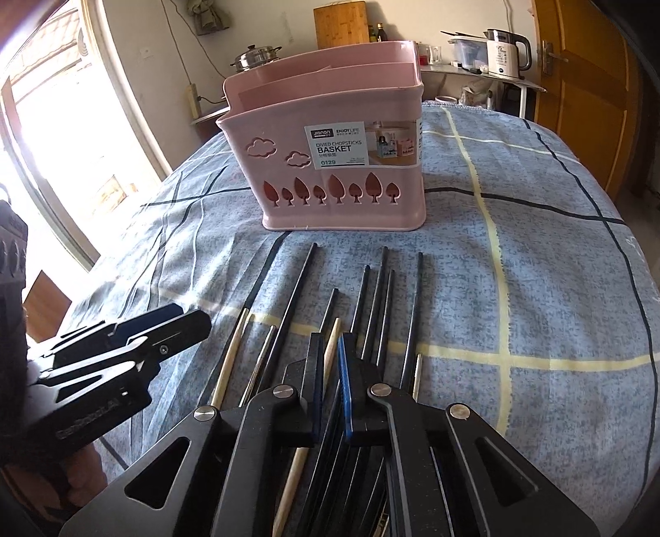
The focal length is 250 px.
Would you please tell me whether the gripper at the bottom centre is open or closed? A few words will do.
Partly open, with a narrow gap.
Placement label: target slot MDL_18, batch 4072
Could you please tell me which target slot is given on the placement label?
The target slot on the label is MDL_18.
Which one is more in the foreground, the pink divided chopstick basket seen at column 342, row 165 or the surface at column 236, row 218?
The pink divided chopstick basket seen at column 342, row 165
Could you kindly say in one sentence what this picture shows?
Black gripper jaws reach over dark and light-coloured sticks lying on a blue patterned cloth, with a pink plastic basket behind them, another gripper at the left, and a kettle and pot in the background.
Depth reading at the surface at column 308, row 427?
About 66 millimeters
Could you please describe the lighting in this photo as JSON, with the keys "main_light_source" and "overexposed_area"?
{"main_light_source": "daylight from the left side", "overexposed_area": "the bright opening on the left"}
